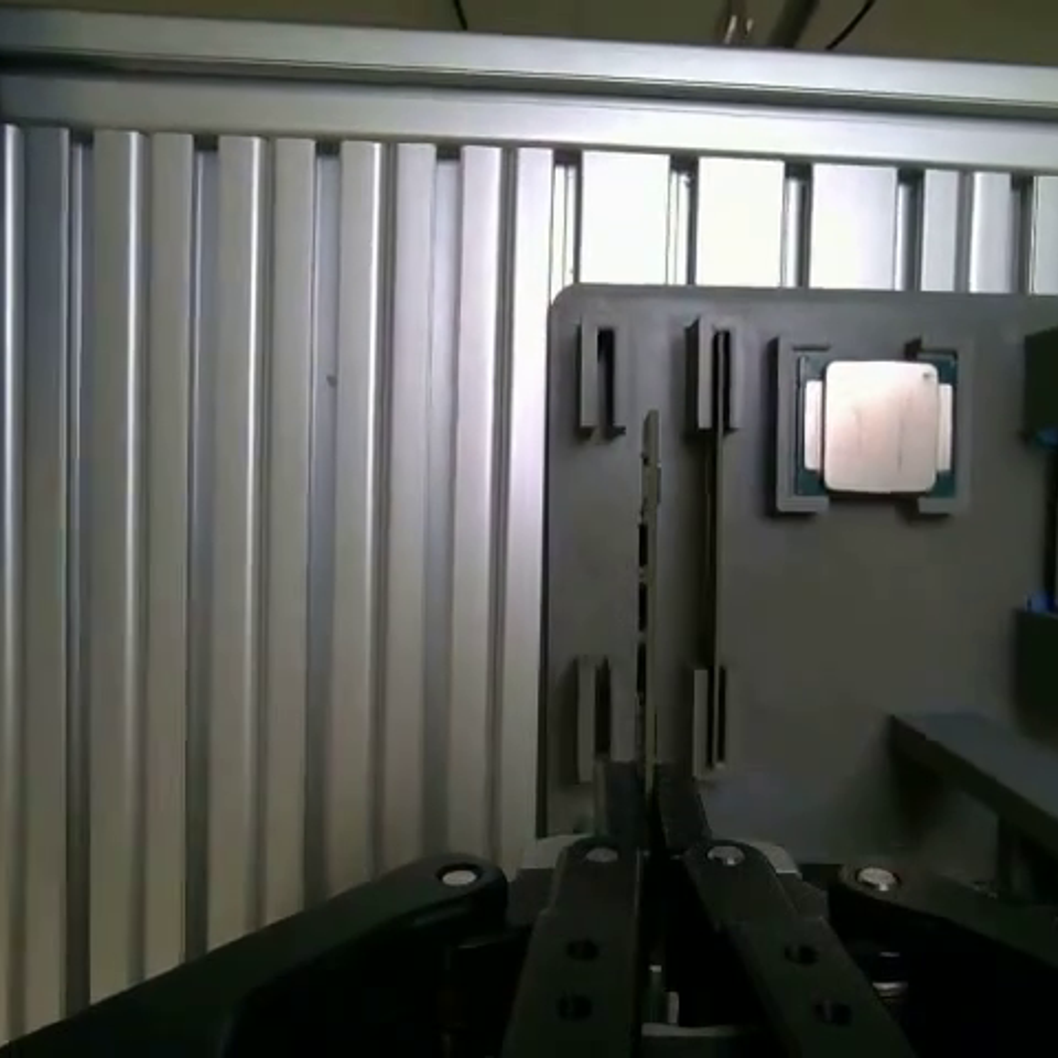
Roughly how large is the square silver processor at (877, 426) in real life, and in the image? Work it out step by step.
Real size ~ 4.8 cm
Opposite edges: (805, 426), (948, 426)
Size in pixels = 948 - 805 = 143 px
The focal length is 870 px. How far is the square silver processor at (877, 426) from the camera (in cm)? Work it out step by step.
Distance = focal length * real size / size in pixels = 870 * 4.8 / 143 = 29.2 cm
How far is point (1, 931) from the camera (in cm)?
28.8
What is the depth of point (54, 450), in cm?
28.6
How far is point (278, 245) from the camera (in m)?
0.288
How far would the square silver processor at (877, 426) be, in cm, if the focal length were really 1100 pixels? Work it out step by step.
Distance = focal length * real size / size in pixels = 1100 * 4.8 / 143 = 36.9 cm
